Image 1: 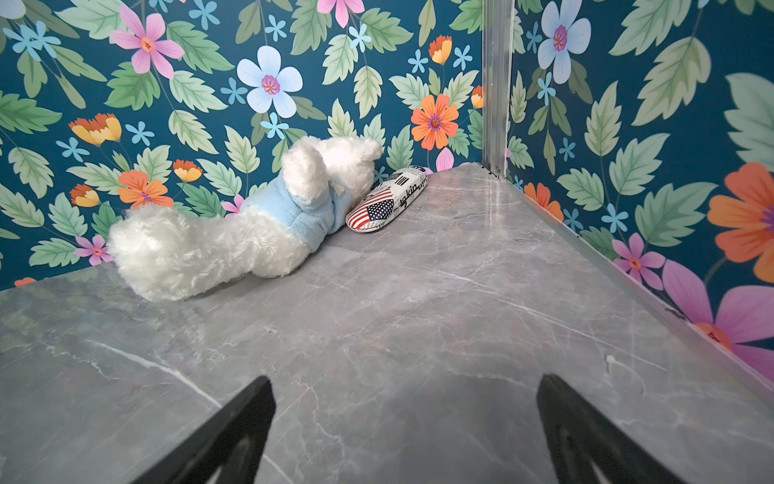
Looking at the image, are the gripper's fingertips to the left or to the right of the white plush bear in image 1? Right.
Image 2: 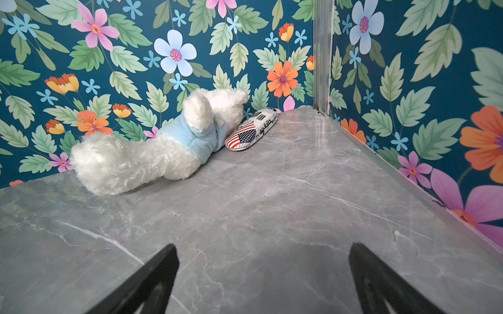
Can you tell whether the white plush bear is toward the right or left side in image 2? Left.
